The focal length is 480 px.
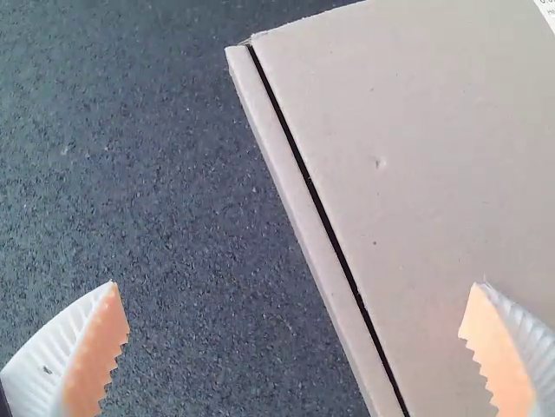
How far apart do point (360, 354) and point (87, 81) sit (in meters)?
0.187

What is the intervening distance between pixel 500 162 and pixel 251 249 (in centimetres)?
11.3

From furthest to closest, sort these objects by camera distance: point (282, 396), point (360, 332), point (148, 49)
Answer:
1. point (148, 49)
2. point (282, 396)
3. point (360, 332)

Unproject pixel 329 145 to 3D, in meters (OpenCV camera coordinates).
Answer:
(0.008, -0.018, 0.119)

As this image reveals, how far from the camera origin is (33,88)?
211 mm

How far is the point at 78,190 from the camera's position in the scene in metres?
0.204

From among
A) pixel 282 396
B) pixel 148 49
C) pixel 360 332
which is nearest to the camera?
pixel 360 332

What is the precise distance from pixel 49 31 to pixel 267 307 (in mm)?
193

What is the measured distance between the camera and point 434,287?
4.60 inches

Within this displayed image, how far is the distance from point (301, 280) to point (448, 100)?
104 millimetres

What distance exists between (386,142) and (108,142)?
143 mm

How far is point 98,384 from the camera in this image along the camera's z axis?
0.336 ft

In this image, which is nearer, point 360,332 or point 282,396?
point 360,332

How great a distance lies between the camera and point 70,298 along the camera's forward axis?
0.646 ft

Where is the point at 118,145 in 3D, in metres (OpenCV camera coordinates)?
(-0.084, -0.033, 0.207)

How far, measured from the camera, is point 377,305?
0.115 m

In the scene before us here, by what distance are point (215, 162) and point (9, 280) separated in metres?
0.124

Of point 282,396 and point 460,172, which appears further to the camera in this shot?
point 282,396

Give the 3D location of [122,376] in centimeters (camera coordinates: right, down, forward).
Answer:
(-8.0, 7.2, 19.3)

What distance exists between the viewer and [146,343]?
0.639ft

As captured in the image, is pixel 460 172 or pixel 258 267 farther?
pixel 258 267

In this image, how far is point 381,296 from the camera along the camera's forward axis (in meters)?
0.115

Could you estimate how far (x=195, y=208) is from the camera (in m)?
0.203
